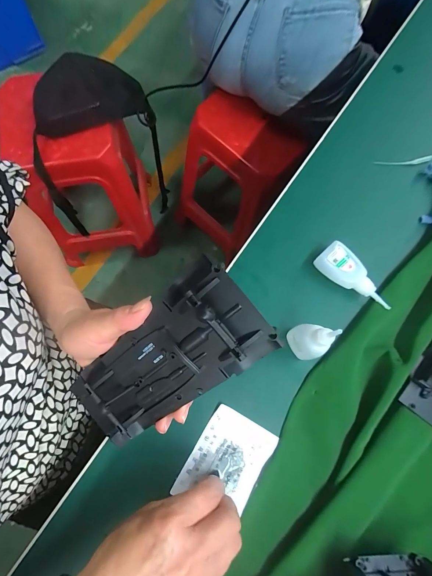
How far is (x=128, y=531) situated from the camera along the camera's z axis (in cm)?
16.9

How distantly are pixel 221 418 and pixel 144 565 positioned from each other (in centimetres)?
13.1

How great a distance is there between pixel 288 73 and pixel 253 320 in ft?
1.92

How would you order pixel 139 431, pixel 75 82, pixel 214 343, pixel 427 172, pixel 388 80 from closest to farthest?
1. pixel 214 343
2. pixel 139 431
3. pixel 427 172
4. pixel 388 80
5. pixel 75 82

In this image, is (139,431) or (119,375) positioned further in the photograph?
(139,431)

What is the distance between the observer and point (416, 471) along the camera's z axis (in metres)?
0.26

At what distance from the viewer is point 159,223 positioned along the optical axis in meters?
1.17

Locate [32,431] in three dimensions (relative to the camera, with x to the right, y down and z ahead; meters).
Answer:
(-0.180, 0.142, 0.238)

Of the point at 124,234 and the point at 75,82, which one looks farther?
the point at 124,234

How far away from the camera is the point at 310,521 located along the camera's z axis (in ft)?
0.77

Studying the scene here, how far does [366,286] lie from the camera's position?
0.31 metres

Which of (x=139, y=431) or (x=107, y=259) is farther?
(x=107, y=259)

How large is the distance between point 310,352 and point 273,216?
0.555 feet

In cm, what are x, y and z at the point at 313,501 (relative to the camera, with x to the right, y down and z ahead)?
(9.2, 20.5, 24.5)

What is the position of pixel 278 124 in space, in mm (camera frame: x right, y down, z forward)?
(135, -357, 694)

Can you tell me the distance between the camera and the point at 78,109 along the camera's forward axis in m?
0.66

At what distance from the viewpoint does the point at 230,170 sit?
0.77 metres

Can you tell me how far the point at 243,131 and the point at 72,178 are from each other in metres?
0.44

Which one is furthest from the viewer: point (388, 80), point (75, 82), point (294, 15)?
point (75, 82)

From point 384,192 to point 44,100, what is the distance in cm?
71.6

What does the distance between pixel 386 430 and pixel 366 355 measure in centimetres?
7.3

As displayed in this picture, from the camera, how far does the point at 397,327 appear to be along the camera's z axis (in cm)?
30.3

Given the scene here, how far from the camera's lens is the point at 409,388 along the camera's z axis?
0.905ft
